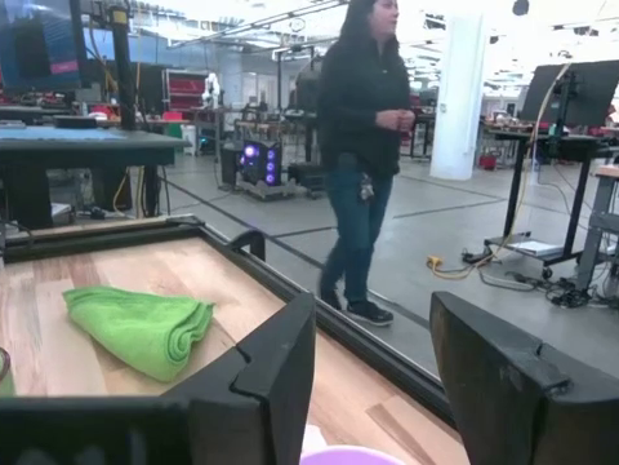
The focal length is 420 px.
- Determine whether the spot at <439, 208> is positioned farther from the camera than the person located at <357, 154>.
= Yes
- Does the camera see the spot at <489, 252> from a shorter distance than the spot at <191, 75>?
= Yes
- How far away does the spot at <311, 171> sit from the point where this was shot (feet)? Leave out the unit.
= 15.0
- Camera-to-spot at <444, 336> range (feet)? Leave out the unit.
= 0.3
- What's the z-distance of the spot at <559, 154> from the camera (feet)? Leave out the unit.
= 8.7
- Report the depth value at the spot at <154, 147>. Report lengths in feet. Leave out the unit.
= 3.8
